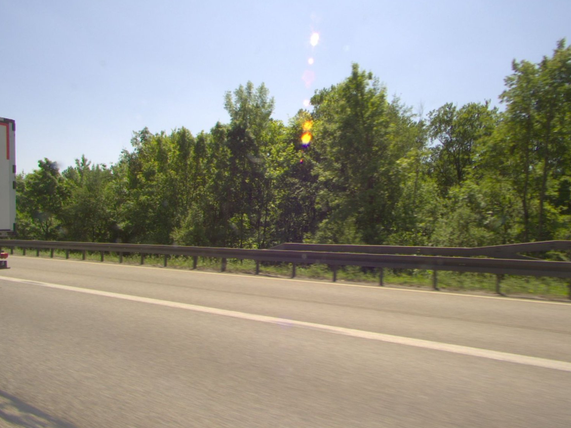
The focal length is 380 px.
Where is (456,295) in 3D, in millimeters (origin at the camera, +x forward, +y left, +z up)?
(7854, -3596, -1637)

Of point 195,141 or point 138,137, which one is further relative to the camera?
point 138,137

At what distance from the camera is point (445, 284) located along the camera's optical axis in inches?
385

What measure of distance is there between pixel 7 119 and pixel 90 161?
21706mm

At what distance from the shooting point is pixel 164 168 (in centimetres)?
2489

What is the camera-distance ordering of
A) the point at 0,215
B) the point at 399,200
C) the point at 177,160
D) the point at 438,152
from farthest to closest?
the point at 438,152 → the point at 177,160 → the point at 399,200 → the point at 0,215

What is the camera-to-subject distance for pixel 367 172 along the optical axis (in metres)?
14.2

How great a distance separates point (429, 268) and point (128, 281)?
7543mm

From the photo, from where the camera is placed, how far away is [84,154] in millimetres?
28807

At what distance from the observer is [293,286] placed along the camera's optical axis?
8.96 metres

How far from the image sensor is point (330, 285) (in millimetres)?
9026

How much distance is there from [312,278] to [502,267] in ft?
15.6

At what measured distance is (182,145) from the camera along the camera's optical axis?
82.4ft

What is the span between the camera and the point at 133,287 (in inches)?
347

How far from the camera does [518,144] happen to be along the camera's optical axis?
1767 centimetres

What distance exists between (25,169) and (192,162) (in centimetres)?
1673

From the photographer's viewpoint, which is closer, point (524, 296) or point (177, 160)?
point (524, 296)

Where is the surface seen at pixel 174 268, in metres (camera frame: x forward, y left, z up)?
(12.53, 3.67, -1.75)

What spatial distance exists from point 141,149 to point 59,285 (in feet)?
85.8

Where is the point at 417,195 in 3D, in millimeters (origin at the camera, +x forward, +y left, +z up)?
(20792, -7301, 975)

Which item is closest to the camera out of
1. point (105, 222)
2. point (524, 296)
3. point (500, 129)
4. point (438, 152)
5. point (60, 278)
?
point (524, 296)

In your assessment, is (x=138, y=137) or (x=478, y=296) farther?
(x=138, y=137)

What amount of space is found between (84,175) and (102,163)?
211 centimetres
